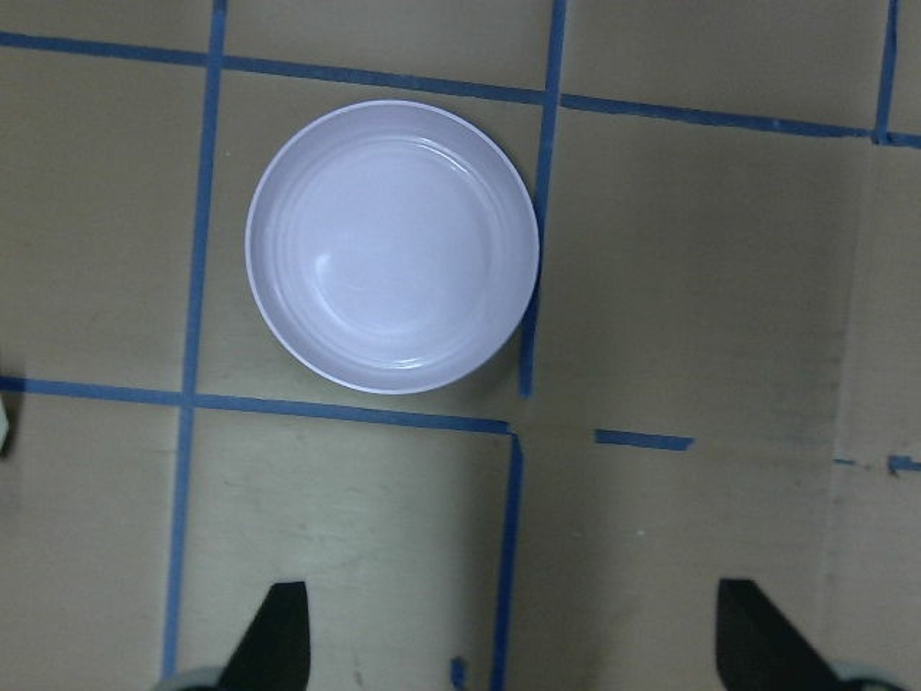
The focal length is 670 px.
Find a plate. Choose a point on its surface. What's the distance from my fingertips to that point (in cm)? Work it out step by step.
Where the fingertips would meet: pixel (515, 587), depth ≈ 16.0 cm
Plate: pixel (392, 226), depth ≈ 47.8 cm
Ahead = object depth - fingertip depth = 47.8 - 16.0 = 31.8 cm
Right of the fingertips ≈ -6.5 cm
Down from the fingertips ≈ -14.3 cm
Straight-line distance = √(ahead² + right² + down²) = √(31.8² + (-6.5)² + (-14.3)²) = 35.5 cm
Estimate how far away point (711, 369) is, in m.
0.498
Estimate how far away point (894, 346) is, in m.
0.503
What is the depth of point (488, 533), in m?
0.496
